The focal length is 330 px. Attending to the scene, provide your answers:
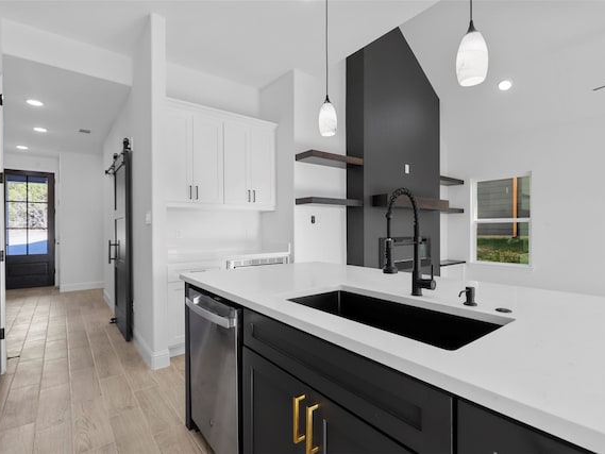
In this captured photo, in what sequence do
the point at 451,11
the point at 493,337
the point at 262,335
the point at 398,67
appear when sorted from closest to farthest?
the point at 493,337 < the point at 262,335 < the point at 451,11 < the point at 398,67

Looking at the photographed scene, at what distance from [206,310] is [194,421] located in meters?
0.82

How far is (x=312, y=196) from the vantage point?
389 centimetres

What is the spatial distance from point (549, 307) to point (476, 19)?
4115 mm

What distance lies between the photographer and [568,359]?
28.3 inches

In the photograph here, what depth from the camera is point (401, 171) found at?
4.72m

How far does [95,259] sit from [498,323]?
7002 mm

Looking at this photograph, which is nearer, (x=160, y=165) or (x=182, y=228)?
(x=160, y=165)

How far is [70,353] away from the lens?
10.1 feet

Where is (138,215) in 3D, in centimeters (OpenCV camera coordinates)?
(-158, -11, 314)

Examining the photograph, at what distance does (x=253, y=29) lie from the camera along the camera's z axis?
3.03 m

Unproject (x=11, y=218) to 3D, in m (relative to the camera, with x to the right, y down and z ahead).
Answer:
(-5.39, -0.16, 5.97)

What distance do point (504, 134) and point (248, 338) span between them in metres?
5.38

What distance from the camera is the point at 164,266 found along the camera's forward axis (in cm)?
285

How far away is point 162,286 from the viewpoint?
2.84 metres

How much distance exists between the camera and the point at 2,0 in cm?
247

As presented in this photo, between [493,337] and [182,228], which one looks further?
[182,228]

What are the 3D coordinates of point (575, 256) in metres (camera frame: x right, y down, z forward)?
(3.59, 0.39, 4.41)

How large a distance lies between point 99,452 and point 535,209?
5.56 m

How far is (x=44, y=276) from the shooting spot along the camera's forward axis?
6312mm

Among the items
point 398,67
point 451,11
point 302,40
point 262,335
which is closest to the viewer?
point 262,335

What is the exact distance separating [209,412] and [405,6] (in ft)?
11.2

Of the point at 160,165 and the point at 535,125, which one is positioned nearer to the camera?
the point at 160,165
